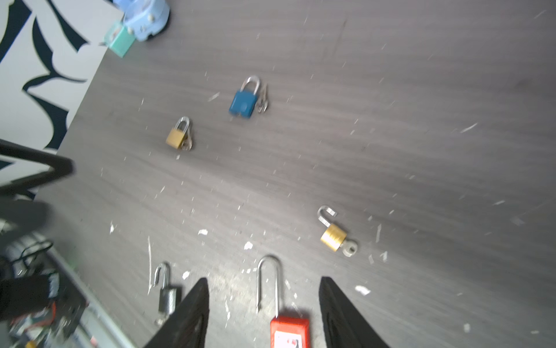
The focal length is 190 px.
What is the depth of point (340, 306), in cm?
6.9
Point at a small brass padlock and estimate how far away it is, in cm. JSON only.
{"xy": [178, 139], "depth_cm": 33.7}
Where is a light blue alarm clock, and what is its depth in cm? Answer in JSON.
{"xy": [147, 13], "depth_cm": 40.5}
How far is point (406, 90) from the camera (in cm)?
23.1
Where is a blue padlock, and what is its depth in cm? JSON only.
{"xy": [242, 106], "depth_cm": 29.6}
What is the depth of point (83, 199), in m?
0.412
